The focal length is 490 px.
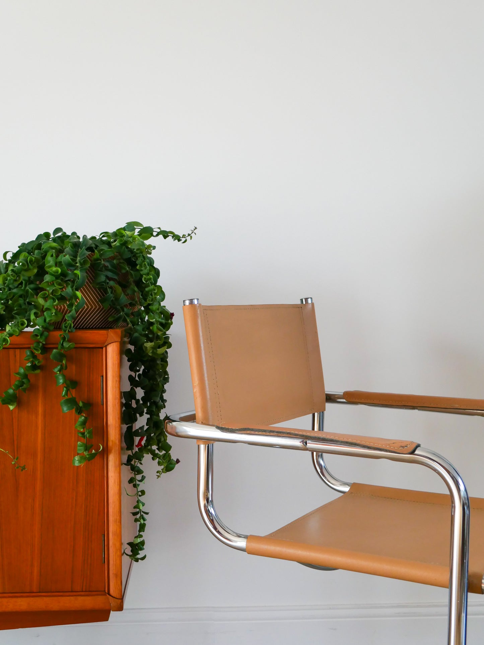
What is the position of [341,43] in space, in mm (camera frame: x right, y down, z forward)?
(314, -882, 1539)

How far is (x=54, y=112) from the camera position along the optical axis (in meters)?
1.52

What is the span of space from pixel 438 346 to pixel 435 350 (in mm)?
14

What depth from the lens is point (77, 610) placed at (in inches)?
41.5

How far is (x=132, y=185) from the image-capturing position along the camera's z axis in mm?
1535

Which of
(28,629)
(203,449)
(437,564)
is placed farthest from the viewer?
(28,629)

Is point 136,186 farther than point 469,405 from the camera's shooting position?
Yes

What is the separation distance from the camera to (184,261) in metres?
1.54

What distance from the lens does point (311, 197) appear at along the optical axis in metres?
1.56

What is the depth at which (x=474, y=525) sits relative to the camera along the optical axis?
100 centimetres

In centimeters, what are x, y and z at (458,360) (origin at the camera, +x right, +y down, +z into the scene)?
(70, 12, 157)

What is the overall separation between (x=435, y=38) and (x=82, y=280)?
1357 millimetres

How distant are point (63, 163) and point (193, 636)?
5.04ft

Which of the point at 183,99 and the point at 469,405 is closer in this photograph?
the point at 469,405

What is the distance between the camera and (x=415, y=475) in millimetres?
1580

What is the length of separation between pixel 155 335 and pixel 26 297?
29 centimetres

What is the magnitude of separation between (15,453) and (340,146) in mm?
1268

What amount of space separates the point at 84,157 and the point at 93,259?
2.02ft

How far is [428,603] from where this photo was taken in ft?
5.13

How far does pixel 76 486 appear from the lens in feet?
3.45

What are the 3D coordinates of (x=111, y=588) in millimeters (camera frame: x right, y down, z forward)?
(-281, 572, 1048)

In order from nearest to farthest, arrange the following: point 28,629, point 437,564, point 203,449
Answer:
1. point 437,564
2. point 203,449
3. point 28,629

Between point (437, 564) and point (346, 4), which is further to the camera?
point (346, 4)
